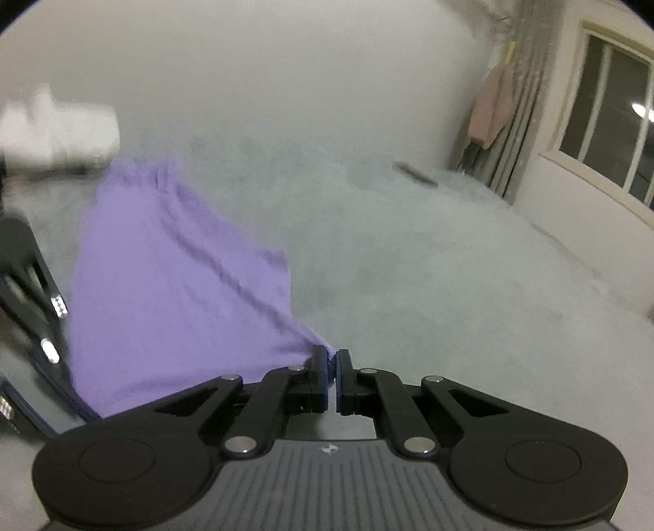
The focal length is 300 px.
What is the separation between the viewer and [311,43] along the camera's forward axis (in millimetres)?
1129

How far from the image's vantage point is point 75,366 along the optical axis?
0.436 ft

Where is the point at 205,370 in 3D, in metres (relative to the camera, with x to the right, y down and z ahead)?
(-0.074, 0.052, 0.166)

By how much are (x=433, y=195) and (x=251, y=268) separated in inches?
27.19

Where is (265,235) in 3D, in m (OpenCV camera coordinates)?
(-0.072, -0.054, 0.337)

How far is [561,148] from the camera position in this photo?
1698 mm

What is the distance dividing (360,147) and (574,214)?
1.659 metres

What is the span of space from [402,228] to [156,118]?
115.6cm

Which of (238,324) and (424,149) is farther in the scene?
(424,149)

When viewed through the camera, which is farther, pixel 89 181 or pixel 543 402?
pixel 89 181

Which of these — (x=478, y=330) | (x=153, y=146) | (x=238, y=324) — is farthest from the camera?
(x=153, y=146)

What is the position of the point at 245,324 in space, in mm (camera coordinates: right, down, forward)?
(-59, 29, 206)

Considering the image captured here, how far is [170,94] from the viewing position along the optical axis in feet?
3.128

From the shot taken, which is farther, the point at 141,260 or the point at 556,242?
the point at 556,242

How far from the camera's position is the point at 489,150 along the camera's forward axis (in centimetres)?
194.2

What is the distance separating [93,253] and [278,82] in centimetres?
134.4

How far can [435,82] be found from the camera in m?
1.693

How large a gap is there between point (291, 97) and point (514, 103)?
5.562ft

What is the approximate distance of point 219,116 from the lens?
114.9 centimetres

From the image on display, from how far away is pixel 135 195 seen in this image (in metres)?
0.322

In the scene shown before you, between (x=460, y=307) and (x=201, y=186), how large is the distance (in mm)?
392

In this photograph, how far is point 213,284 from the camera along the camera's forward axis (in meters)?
0.233

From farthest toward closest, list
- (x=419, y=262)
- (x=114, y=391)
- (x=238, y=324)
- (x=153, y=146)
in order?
(x=153, y=146) → (x=419, y=262) → (x=238, y=324) → (x=114, y=391)
